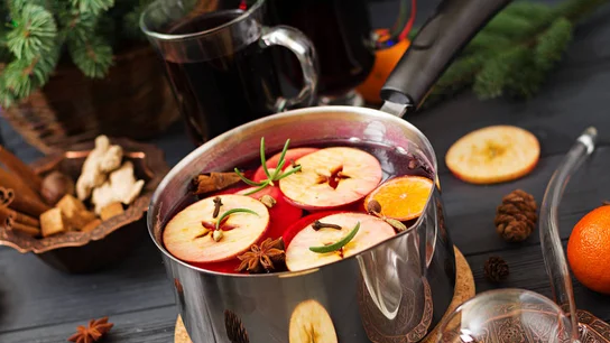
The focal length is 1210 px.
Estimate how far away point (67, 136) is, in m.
1.092
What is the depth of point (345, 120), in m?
0.865
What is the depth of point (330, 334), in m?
0.753
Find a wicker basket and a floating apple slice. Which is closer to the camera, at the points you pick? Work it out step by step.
Wicker basket: pixel (90, 103), depth ≈ 107.1 cm
Floating apple slice: pixel (333, 235), depth ≈ 77.1 cm
Comparison: 77.1 < 107.1
Closer: floating apple slice
